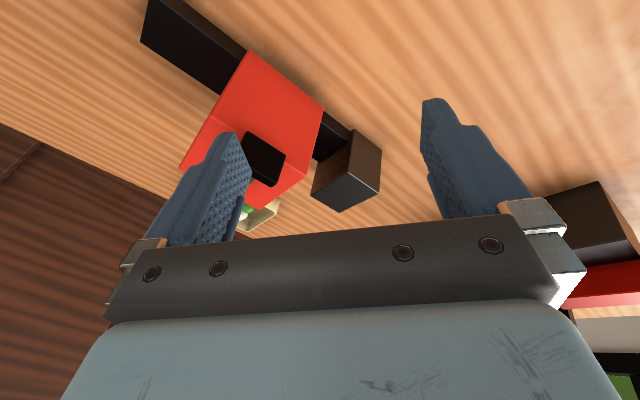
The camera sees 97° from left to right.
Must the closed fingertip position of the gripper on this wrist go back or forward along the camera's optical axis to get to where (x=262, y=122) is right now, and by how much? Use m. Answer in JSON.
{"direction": "forward", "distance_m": 0.083}

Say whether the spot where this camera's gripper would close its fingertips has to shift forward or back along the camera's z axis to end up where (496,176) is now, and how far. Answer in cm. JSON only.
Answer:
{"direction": "back", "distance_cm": 6.4}

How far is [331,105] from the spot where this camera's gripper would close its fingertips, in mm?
182

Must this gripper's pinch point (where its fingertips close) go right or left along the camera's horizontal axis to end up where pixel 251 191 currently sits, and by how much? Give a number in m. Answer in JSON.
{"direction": "left", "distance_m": 0.072}

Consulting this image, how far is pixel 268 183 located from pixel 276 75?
120mm

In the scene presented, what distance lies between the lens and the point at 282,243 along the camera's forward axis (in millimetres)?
70

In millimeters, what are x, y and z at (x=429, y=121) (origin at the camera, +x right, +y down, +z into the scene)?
(48, -34, 123)

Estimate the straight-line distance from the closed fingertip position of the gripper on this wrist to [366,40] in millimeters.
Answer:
156

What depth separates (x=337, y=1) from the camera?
232 millimetres

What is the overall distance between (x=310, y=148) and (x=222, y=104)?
83 mm

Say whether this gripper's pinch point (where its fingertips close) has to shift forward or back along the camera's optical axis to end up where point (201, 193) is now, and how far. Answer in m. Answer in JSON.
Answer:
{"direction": "back", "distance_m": 0.039}

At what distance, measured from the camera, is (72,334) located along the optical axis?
492 mm

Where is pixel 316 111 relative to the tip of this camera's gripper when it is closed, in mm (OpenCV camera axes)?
(-8, -57, 134)

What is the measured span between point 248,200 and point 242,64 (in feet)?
0.418

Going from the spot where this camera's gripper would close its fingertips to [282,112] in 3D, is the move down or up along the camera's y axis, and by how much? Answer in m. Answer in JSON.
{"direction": "up", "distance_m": 0.047}

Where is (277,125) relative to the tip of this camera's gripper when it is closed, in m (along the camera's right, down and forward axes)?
(-0.041, -0.032, 0.093)

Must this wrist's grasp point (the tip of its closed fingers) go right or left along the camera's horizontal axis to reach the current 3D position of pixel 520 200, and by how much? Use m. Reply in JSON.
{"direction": "right", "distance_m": 0.050}

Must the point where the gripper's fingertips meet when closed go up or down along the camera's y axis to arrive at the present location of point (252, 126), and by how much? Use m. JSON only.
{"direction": "up", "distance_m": 0.027}

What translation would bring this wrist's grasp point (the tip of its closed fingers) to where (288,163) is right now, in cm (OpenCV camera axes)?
(-3.1, 0.1, 8.5)

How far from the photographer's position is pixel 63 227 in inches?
21.12
